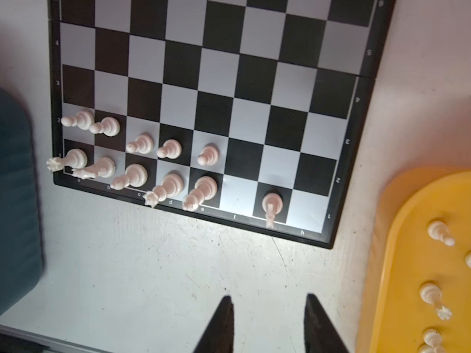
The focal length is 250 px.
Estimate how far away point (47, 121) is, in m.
0.251
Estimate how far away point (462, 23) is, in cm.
19.1
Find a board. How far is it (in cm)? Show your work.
Position in the image: (216, 62)
Edge pixels: (51, 97), (370, 97)
Span in the image = 370 − 51 = 319 px
Real span ≈ 28.2 cm
Depth = focal length × real span / span in the image = 250 × 28.2 / 319 = 22.1 cm
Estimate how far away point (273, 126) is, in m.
0.209
